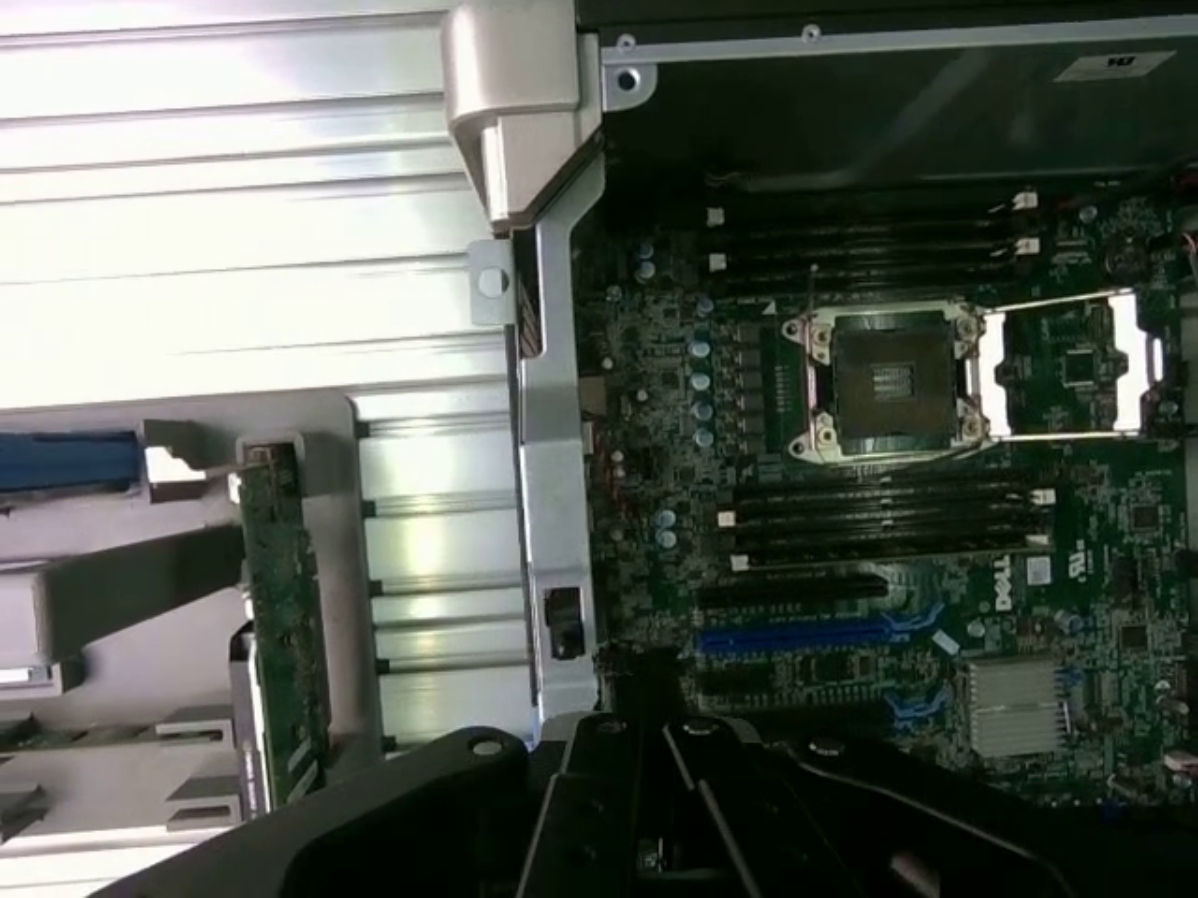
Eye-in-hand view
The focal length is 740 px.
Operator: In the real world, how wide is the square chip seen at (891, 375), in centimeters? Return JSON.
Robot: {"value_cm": 5.8}
